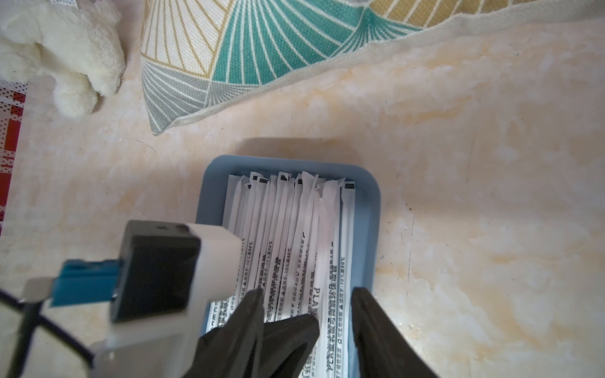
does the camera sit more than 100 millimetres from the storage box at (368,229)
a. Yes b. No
a.
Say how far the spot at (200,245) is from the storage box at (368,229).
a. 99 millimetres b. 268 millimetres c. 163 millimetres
c.
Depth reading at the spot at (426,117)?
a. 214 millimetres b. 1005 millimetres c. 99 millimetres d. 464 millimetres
a.
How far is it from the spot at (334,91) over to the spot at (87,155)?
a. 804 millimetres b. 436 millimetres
b.
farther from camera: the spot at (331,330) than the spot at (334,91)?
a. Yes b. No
b.
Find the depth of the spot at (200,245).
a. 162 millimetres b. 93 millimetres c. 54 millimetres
b.
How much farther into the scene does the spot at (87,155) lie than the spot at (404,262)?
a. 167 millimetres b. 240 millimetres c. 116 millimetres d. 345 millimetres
a.
